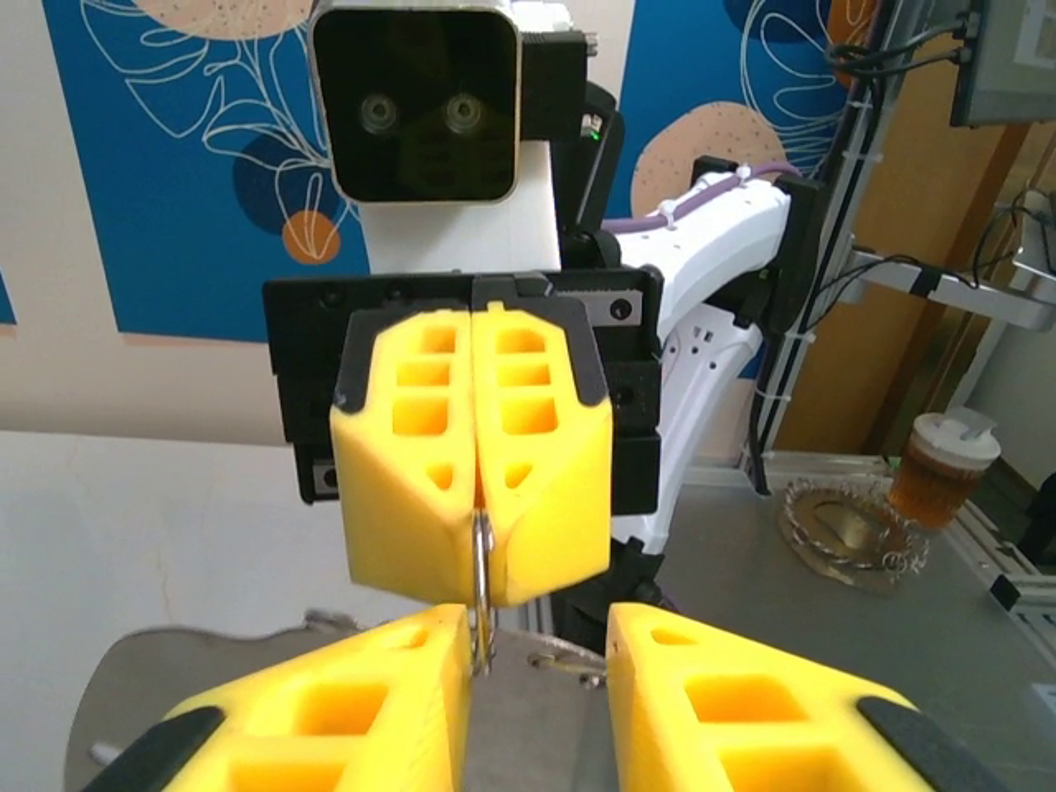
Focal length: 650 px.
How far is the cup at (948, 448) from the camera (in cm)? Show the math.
Physical size ~ 14.7 cm
Edge pixels: (901, 513), (975, 412)
Size in the image = sqrt((975 - 901)**2 + (513 - 412)**2) = 125 px
Depth = focal length * physical size / size in the image = 650 * 14.7 / 125 = 76.4 cm
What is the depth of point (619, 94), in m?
0.651
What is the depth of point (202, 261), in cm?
71.4
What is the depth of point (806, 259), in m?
0.463
